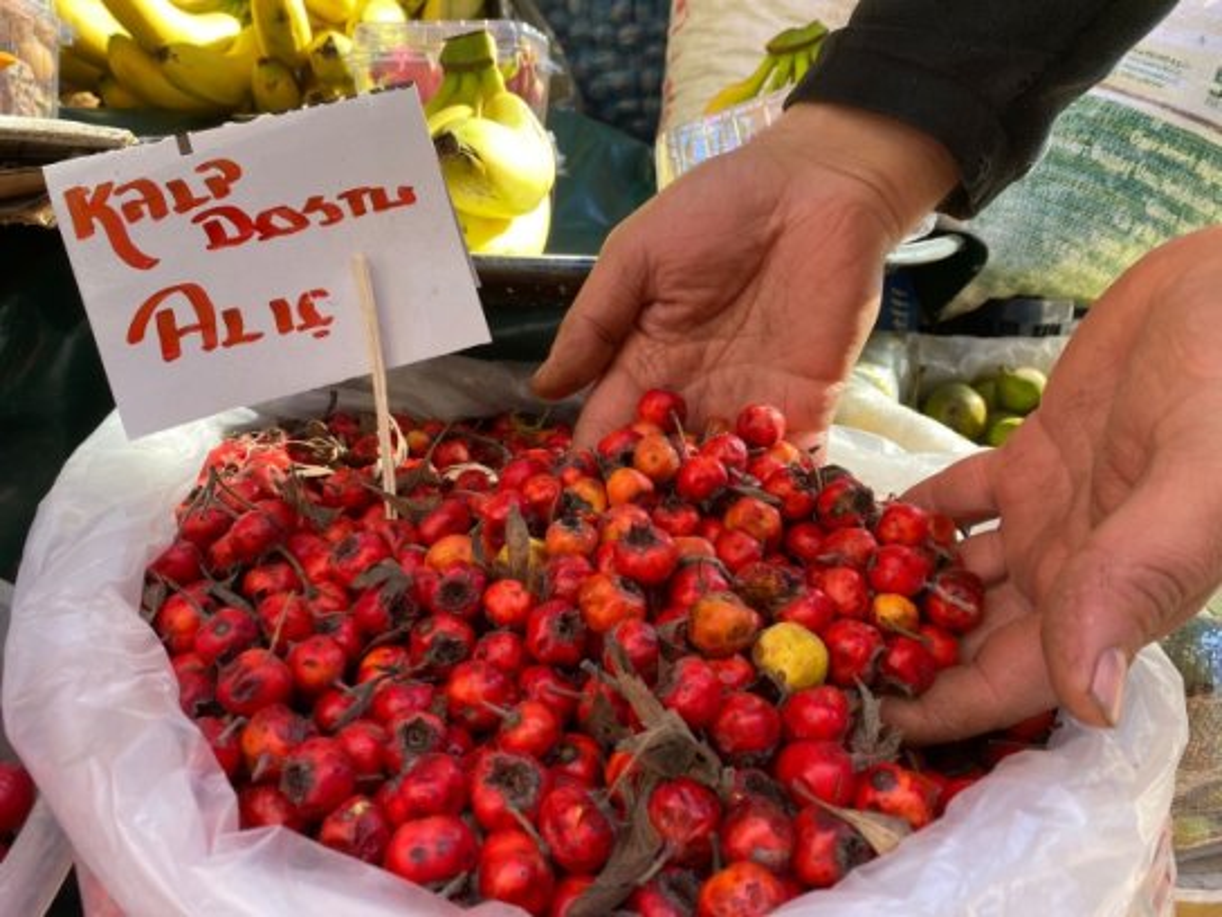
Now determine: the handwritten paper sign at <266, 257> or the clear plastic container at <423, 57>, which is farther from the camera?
It's the clear plastic container.

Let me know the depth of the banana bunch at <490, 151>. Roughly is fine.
Looks like 43 in.

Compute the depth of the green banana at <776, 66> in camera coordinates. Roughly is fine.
Around 53 in.

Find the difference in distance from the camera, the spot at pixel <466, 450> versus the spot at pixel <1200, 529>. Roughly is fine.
The gap is 11 in.

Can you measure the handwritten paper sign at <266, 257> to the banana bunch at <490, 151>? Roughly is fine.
Around 10 in, point to point.

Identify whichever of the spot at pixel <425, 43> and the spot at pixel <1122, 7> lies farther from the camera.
That would be the spot at pixel <425, 43>.

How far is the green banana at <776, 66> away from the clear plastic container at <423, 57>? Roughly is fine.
About 11 in, straight-line.

